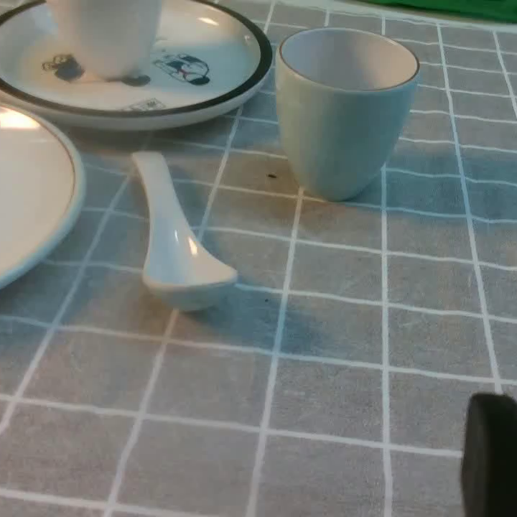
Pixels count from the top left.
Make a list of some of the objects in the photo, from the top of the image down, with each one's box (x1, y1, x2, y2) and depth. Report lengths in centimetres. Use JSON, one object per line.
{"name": "white cup", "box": [276, 28, 419, 200], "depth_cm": 31.1}
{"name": "white ceramic spoon", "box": [131, 152, 238, 311], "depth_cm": 30.1}

